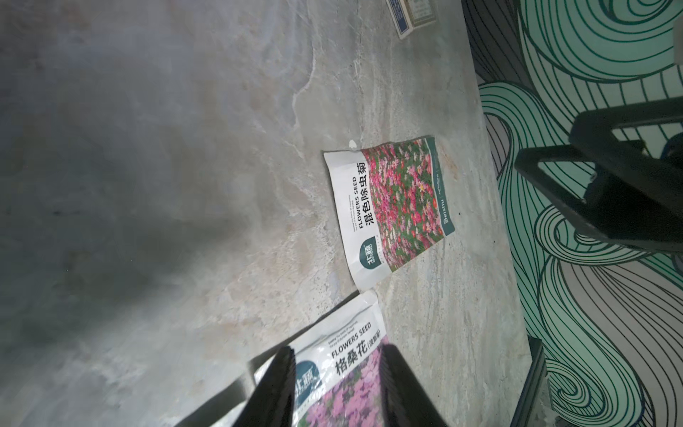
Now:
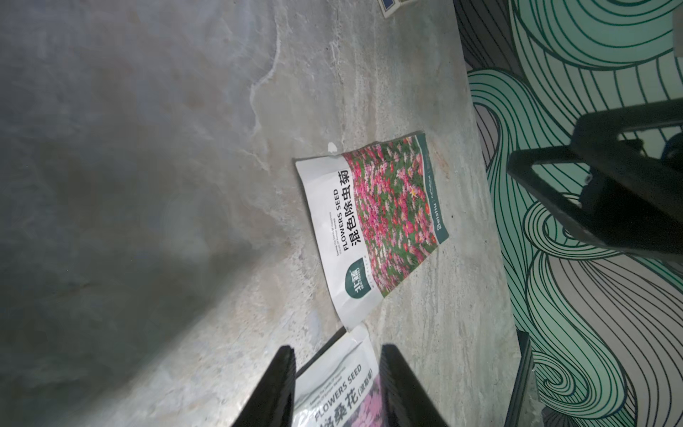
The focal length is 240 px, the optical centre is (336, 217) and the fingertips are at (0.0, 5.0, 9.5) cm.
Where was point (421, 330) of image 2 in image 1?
[426, 309]
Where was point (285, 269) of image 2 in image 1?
[312, 235]
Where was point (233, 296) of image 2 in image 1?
[275, 248]
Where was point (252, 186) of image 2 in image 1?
[291, 169]
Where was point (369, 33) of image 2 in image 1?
[386, 52]
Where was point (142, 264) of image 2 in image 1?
[218, 215]
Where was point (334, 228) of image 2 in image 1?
[352, 208]
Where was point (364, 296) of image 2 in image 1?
[375, 268]
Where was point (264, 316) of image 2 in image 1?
[296, 268]
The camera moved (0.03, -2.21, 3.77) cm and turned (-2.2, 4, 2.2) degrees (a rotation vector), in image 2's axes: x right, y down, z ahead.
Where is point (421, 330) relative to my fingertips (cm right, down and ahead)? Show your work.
Match in image 1: (426, 309)
Lens distortion: small
Without the rotation = (426, 309) rotated by (2.2, -4, -2.2) degrees = (409, 294)
Parallax in y = 294 − 330 = -36 px
Pixels from centre = 294 − 217 = 77 px
Depth = (focal length × move down − pixels from centre × move ahead) ÷ parallax = (240 × (-2.21) − 77 × 3.77) ÷ (-36) = (-530.4 − 290.29) ÷ (-36) = -820.69 ÷ (-36) = 22.8 cm
Right of the camera ≈ 8.1 cm
Down from the camera ≈ 10.0 cm
Offset = (right, down, depth) − fingertips = (8.1, 10.0, 22.8) − (0.0, 5.0, 9.5) = (8.1, 5.0, 13.3) cm
If I closed now, would that point be between the fingertips? no
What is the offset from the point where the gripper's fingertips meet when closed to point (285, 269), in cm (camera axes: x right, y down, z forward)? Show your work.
Match in image 1: (312, 235)
Lens distortion: small
Without the rotation = (312, 235) rotated by (2.2, -4, -2.2) degrees = (296, 227)
Parallax in y = 227 − 269 = -42 px
Pixels from centre = 227 − 217 = 10 px
Depth = (focal length × move down − pixels from centre × move ahead) ÷ parallax = (240 × (-2.21) − 10 × 3.77) ÷ (-42) = (-530.4 − 37.7) ÷ (-42) = -568.1 ÷ (-42) = 13.5 cm
Right of the camera ≈ -2.9 cm
Down from the camera ≈ 2.7 cm
Offset = (right, down, depth) − fingertips = (-2.9, 2.7, 13.5) − (0.0, 5.0, 9.5) = (-2.9, -2.3, 4.0) cm
If I closed now, would that point be between the fingertips? no
